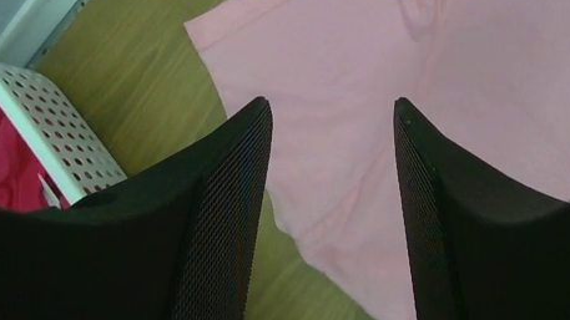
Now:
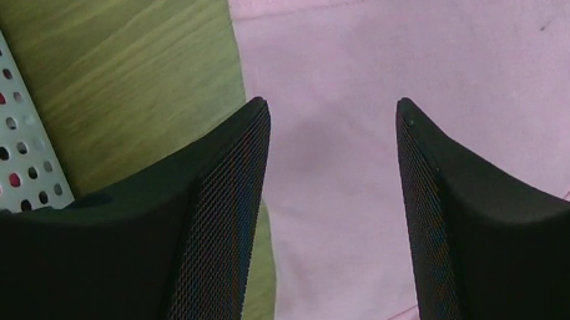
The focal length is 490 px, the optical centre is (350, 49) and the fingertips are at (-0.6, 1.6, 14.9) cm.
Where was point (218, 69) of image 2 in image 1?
[199, 84]
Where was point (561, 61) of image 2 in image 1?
[384, 3]
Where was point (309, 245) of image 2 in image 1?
[285, 171]
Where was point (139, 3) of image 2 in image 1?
[145, 63]
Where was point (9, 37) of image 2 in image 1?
[80, 111]
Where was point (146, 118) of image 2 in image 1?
[168, 129]
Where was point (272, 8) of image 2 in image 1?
[217, 36]
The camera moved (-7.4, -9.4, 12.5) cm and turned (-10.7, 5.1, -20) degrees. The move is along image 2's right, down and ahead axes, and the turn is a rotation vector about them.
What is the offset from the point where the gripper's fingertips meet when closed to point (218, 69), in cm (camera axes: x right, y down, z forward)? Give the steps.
Same point in image 1: (199, 84)
Lens distortion: small
Corrected for the turn = (199, 84) rotated by (10.7, -5.1, 20) degrees = (161, -71)
Shift in y = -71 - 69 = -140 px
Pixels from centre = -71 - 49 = -120 px
Depth = (focal length * move down - pixels from centre * move ahead) / shift = (490 * (-9.4) - (-120) * 12.5) / (-140) = (-4606 - (-1500)) / (-140) = -3106 / (-140) = 22.2 cm
Right of the camera = (x - centre x) * depth / focal length = (218 - 350) * 22.2 / 490 = -6.0 cm
Down from the camera = (y - centre y) * depth / focal length = (69 - 49) * 22.2 / 490 = 0.9 cm
Offset = (right, down, depth) - fingertips = (-6.0, 0.9, 22.2) - (-0.6, 1.6, 14.9) = (-5.4, -0.7, 7.3) cm
Would the fingertips close on that exact spot? no
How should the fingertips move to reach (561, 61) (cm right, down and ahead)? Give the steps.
Same point in image 1: (384, 3)
Lens distortion: small
Corrected for the turn = (384, 3) rotated by (10.7, -5.1, 20) degrees = (372, -82)
Shift in x = 372 - 561 = -189 px
Pixels from centre = 372 - 350 = 22 px
Depth = (focal length * move right - pixels from centre * move ahead) / shift = (490 * (-7.4) - 22 * 12.5) / (-189) = (-3626 - 275) / (-189) = -3901 / (-189) = 20.6 cm
Right of the camera = (x - centre x) * depth / focal length = (561 - 350) * 20.6 / 490 = 8.9 cm
Down from the camera = (y - centre y) * depth / focal length = (61 - 49) * 20.6 / 490 = 0.5 cm
Offset = (right, down, depth) - fingertips = (8.9, 0.5, 20.6) - (-0.6, 1.6, 14.9) = (9.5, -1.1, 5.7) cm
Would the fingertips close on that exact spot? no
